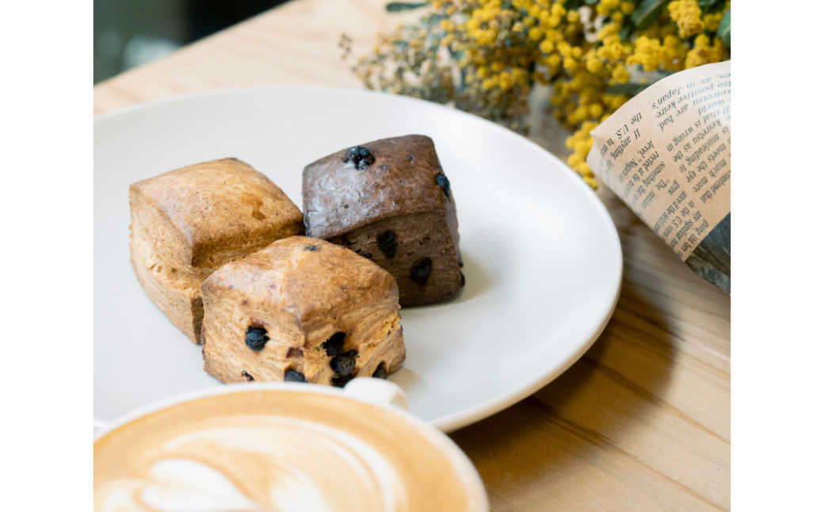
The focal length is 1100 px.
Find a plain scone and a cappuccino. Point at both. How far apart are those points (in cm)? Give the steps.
Plain scone: pixel (301, 315), depth ≈ 35.4 cm
Cappuccino: pixel (282, 456), depth ≈ 27.0 cm
Difference in the image plane ≈ 3.0 cm
Depth difference = 35.4 - 27.0 = 8.4 cm
Total distance = √(difference in the image plane² + depth difference²) = √(3.0² + 8.4²) = 8.9 cm
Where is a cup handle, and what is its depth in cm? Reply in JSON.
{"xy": [376, 391], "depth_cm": 28.3}
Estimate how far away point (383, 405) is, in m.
0.28
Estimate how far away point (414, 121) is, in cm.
50.4
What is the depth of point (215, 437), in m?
0.27
